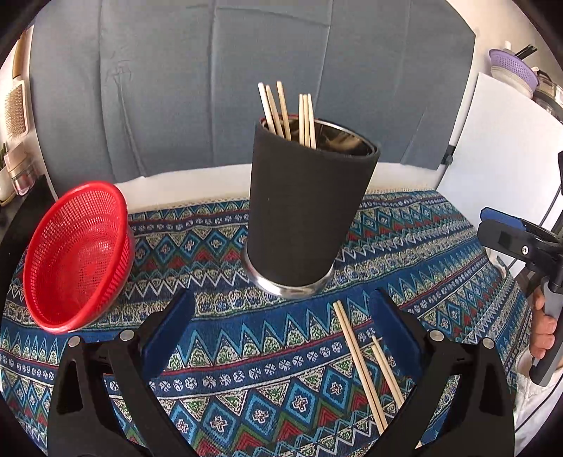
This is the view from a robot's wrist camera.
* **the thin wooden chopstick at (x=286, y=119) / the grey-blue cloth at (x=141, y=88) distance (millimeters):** 273
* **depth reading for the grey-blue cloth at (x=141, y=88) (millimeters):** 245
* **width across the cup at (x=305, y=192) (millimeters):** 95
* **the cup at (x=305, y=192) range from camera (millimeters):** 152
